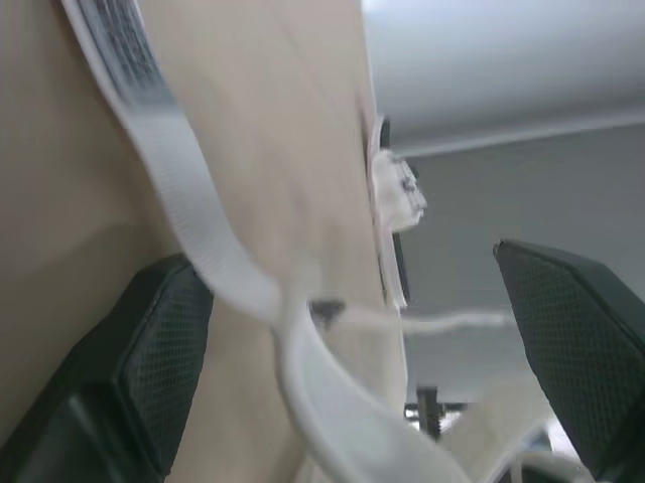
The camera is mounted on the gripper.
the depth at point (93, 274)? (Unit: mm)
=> It's 75 mm away.
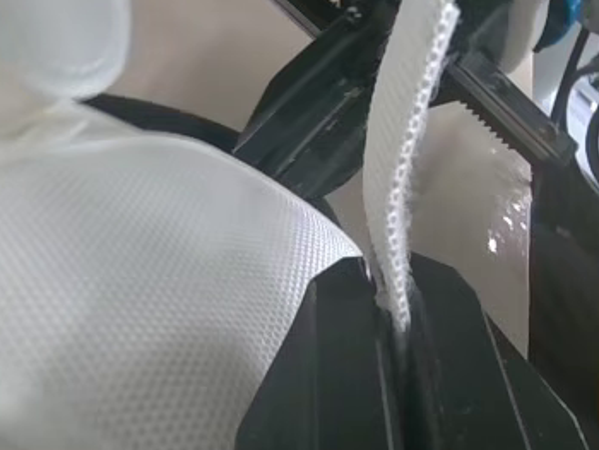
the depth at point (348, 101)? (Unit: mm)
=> It's 170 mm away.
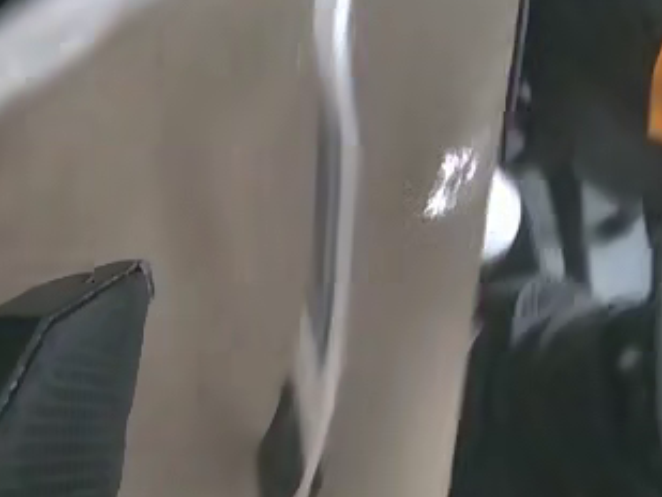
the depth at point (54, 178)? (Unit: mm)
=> It's 143 mm away.
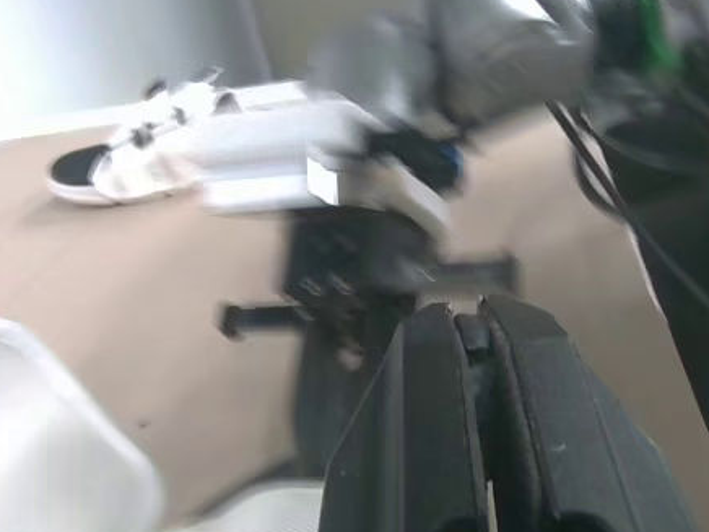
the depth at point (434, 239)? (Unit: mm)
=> It's 241 mm away.
